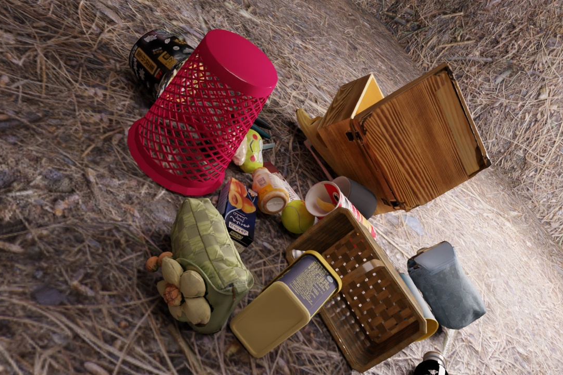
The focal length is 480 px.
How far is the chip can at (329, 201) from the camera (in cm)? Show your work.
Opposite edges: (324, 181), (374, 238)
Actual size parallel to the image plane: about 15.1 cm
Size in pixels = sqrt((374 - 324)^2 + (238 - 181)^2) = 76 px
Distance from the camera = focal length * actual size / size in pixels = 480 * 15.1 / 76 = 95.4 cm
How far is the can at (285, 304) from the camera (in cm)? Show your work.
Opposite edges: (242, 344), (330, 266)
Actual size parallel to the image plane: about 16.8 cm
Size in pixels = sqrt((330 - 242)^2 + (344 - 266)^2) = 118 px
Distance from the camera = focal length * actual size / size in pixels = 480 * 16.8 / 118 = 68.3 cm
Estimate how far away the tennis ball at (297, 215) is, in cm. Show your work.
Opposite edges: (287, 203), (305, 231)
Actual size parallel to the image plane: about 6.3 cm
Size in pixels = sqrt((305 - 287)^2 + (231 - 203)^2) = 33 px
Distance from the camera = focal length * actual size / size in pixels = 480 * 6.3 / 33 = 91.6 cm
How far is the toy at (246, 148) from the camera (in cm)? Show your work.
Opposite edges: (261, 136), (241, 170)
Actual size parallel to the image plane: about 7.9 cm
Size in pixels = sqrt((261 - 241)^2 + (170 - 136)^2) = 39 px
Distance from the camera = focal length * actual size / size in pixels = 480 * 7.9 / 39 = 97.2 cm
